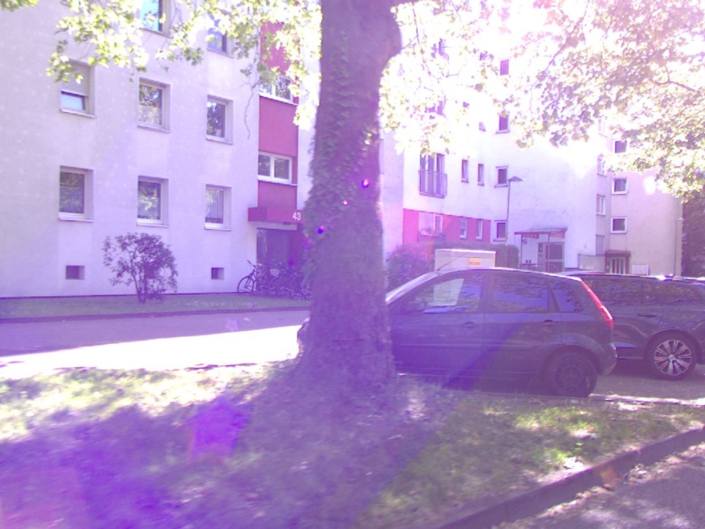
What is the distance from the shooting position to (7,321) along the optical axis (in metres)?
11.6

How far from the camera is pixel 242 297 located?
757 inches

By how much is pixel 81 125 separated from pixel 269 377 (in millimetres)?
13940

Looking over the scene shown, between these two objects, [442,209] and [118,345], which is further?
[442,209]

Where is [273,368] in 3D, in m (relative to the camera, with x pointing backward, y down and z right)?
(-6.90, 1.00, -0.80)

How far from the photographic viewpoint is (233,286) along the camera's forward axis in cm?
2256

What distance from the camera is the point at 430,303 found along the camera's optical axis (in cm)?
842

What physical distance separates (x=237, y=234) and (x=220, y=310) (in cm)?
731

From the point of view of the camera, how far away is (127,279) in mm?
19250

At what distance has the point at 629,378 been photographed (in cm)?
1017

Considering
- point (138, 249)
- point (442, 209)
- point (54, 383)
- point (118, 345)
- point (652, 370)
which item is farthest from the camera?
point (442, 209)

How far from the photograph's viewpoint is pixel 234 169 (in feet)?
74.0

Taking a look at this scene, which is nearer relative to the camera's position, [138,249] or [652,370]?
[652,370]

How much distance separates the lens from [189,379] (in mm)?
7036

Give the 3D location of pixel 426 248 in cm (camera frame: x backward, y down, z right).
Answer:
(-2861, -62, 291)

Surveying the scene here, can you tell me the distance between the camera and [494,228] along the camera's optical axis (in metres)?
37.9

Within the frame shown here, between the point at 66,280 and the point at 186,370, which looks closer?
the point at 186,370

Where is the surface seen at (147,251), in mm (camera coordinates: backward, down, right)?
(-16262, -310, -4939)

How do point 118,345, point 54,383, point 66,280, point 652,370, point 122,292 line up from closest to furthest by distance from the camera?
point 54,383, point 118,345, point 652,370, point 66,280, point 122,292

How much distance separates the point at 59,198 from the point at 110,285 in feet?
8.99

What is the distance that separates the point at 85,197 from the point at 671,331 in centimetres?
1448

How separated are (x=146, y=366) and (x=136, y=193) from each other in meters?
12.4

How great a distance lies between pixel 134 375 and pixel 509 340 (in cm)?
430
